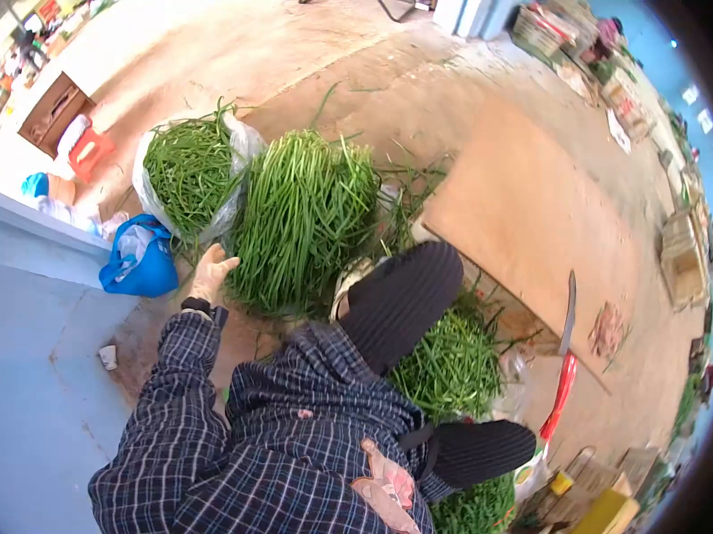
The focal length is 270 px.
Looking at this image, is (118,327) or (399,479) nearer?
(399,479)

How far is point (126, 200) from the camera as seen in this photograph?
0.924 metres

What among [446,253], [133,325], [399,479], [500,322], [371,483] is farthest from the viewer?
[133,325]

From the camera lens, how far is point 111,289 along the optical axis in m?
0.652

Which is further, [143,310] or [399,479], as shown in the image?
[143,310]

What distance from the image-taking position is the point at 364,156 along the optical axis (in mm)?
774

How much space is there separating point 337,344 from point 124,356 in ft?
3.131

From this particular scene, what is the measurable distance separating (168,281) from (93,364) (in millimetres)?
583

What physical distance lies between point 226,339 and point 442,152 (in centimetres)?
113.0

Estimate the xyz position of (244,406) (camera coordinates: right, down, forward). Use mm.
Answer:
(-180, 235, 386)

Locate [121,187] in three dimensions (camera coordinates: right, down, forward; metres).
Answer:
(-1.075, -0.386, 0.876)

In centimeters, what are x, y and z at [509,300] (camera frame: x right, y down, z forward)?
(43.0, 9.0, 67.0)

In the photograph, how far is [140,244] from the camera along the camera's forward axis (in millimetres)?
658

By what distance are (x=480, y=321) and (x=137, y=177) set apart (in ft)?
3.739

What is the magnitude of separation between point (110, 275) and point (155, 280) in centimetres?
18.6

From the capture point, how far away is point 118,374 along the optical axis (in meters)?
0.711

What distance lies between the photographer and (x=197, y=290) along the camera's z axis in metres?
0.444

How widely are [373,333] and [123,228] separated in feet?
2.851

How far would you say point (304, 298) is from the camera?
806mm

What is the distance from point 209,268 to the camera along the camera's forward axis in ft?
1.570

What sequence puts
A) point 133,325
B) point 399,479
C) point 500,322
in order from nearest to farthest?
point 399,479
point 500,322
point 133,325

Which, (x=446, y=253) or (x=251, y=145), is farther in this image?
(x=251, y=145)

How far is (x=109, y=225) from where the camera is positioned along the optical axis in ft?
2.650
